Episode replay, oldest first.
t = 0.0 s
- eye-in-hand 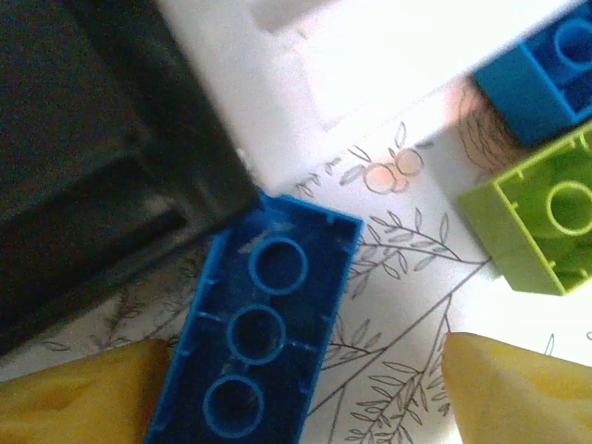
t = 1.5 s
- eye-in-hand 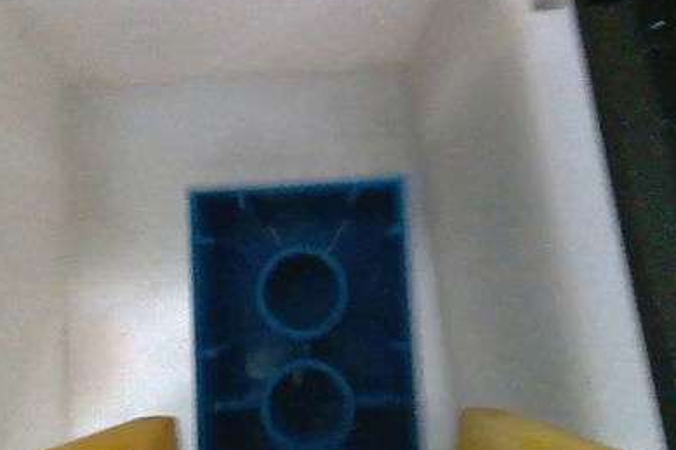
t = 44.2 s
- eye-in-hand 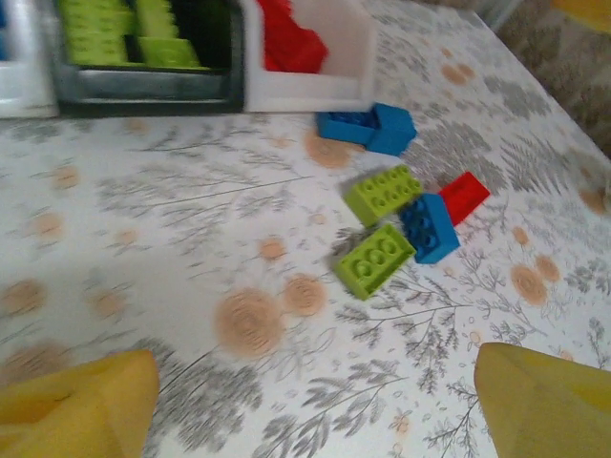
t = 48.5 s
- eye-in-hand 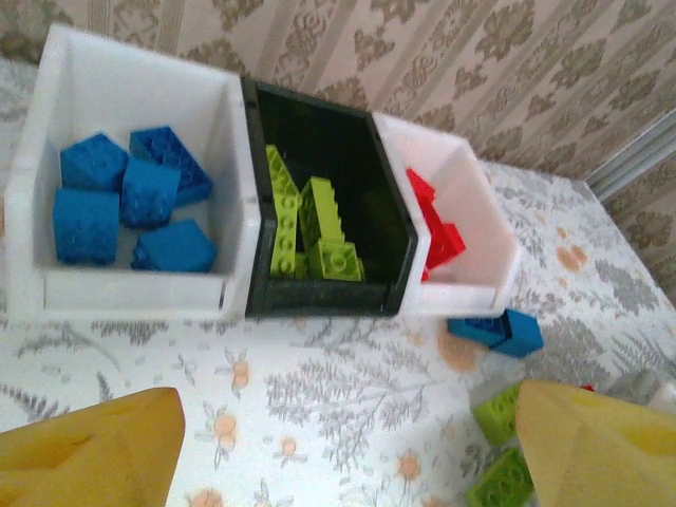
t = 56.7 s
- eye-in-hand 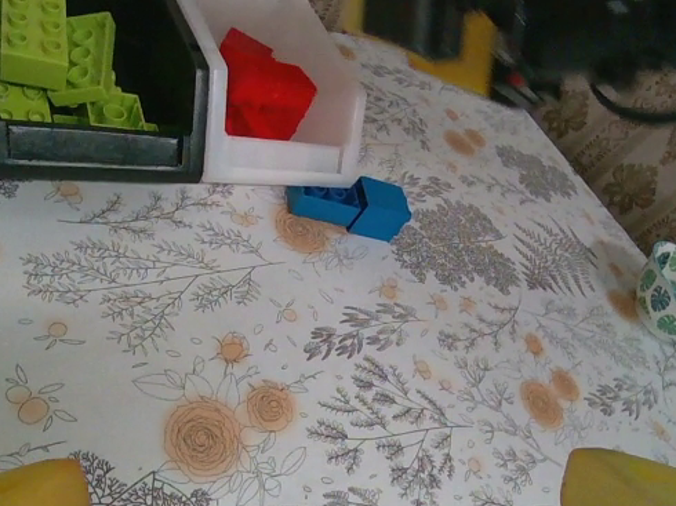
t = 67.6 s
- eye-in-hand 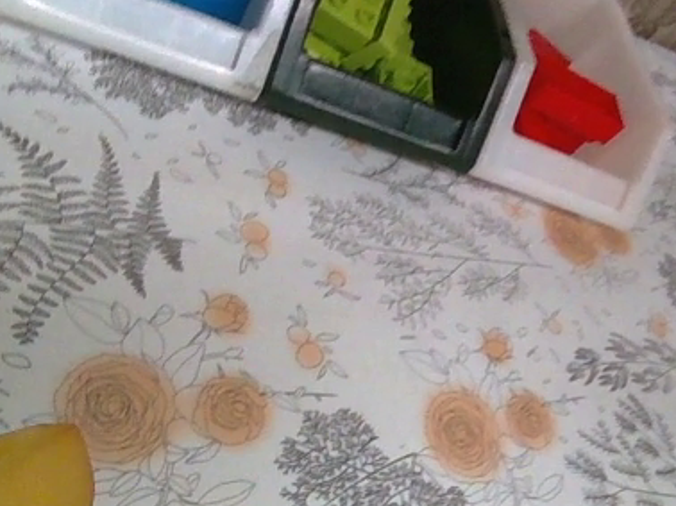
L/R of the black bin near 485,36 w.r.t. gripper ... right
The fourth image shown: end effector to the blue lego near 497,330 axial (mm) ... 241
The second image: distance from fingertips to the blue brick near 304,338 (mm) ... 15
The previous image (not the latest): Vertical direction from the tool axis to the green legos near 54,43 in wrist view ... up
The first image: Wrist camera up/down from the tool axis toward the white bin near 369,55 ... up
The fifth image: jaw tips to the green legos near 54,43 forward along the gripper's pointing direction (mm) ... 244
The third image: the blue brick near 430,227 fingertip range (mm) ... 213
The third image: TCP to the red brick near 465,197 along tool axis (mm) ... 240
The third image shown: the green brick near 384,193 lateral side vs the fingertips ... right
